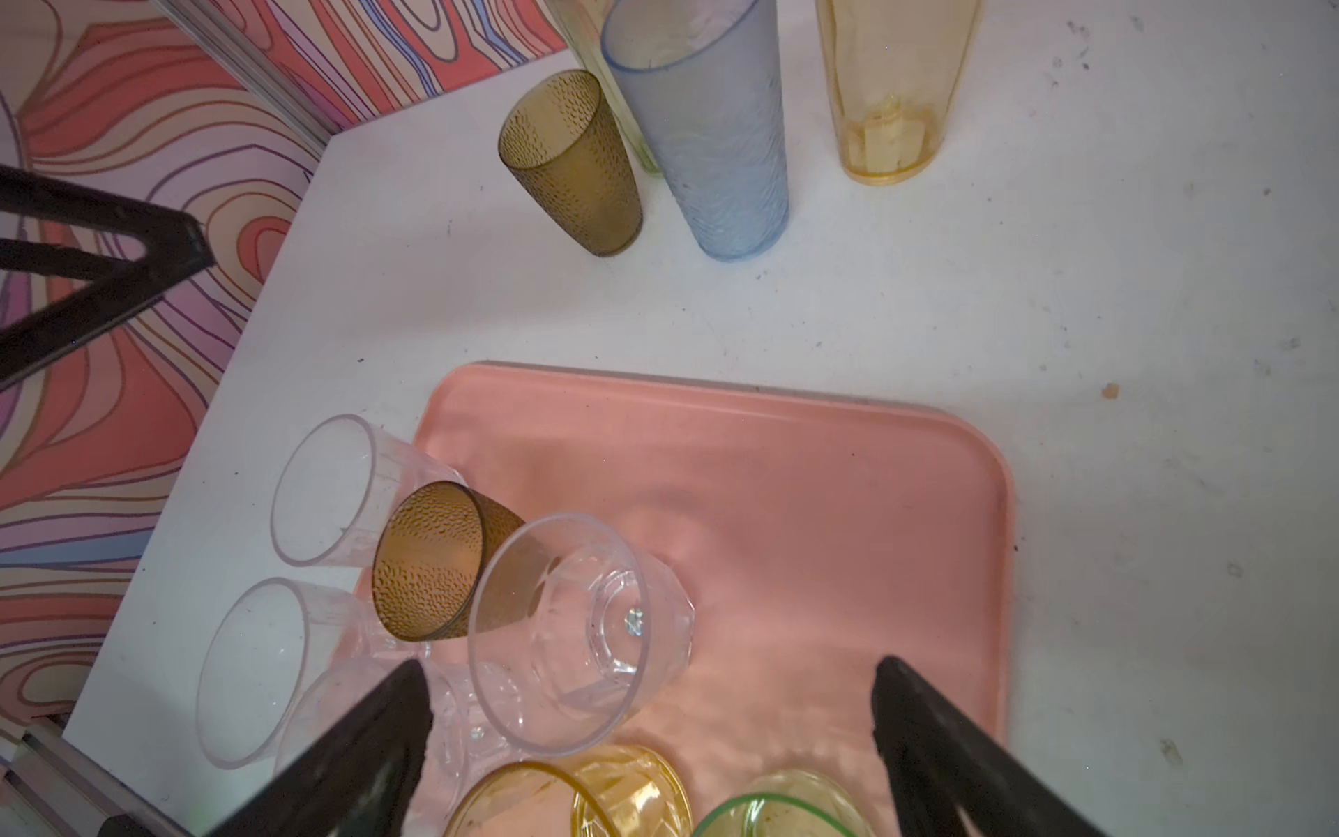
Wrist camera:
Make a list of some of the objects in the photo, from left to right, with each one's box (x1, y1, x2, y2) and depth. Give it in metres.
- clear plastic cup: [195, 578, 380, 769], 0.246 m
- clear plastic cup: [275, 656, 520, 837], 0.277 m
- brown cup: [372, 481, 524, 642], 0.238 m
- pink tray: [416, 364, 1014, 835], 0.242 m
- brown cup: [498, 70, 643, 257], 0.344 m
- blue cup: [601, 0, 789, 261], 0.204 m

